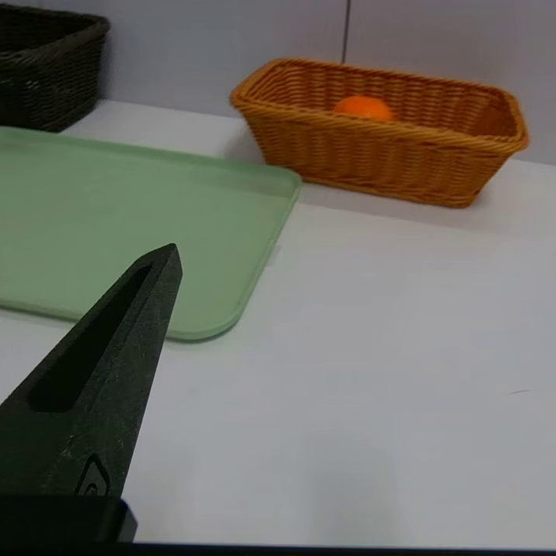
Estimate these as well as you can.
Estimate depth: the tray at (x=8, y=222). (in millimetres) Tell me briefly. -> The tray at (x=8, y=222) lies at roughly 427 mm from the camera.
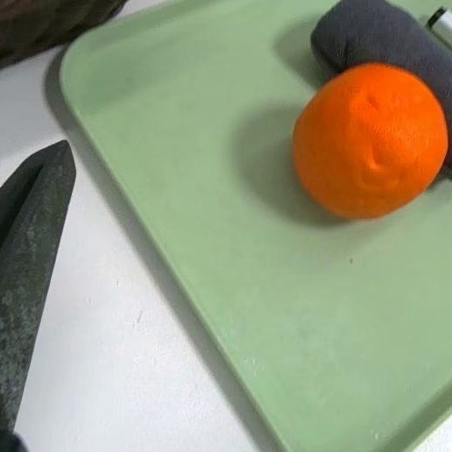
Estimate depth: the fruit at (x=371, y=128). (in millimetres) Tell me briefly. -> The fruit at (x=371, y=128) lies at roughly 254 mm from the camera.
